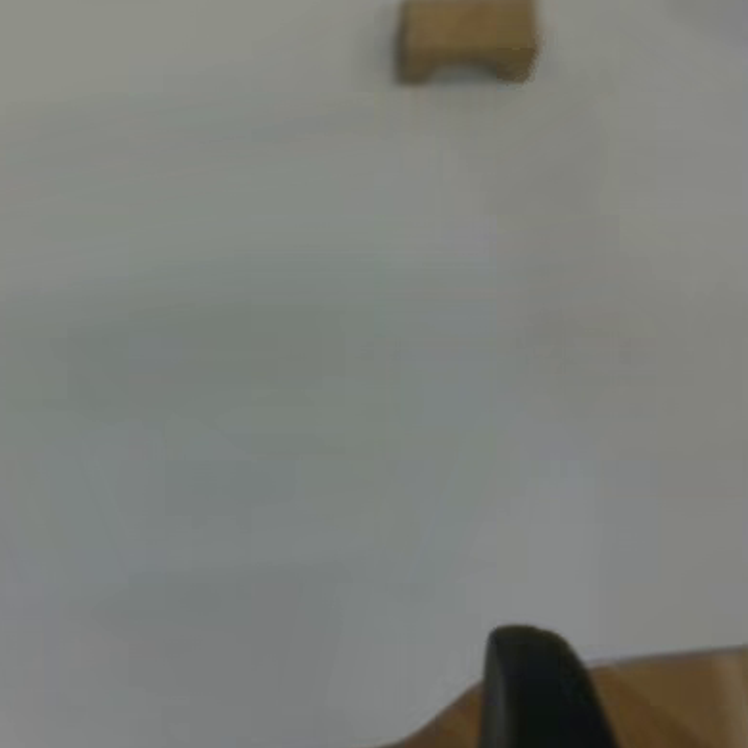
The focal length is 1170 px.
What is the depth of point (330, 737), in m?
0.483
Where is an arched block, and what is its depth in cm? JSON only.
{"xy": [467, 35], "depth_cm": 56.7}
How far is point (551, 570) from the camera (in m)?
0.504
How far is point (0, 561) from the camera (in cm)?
51.3
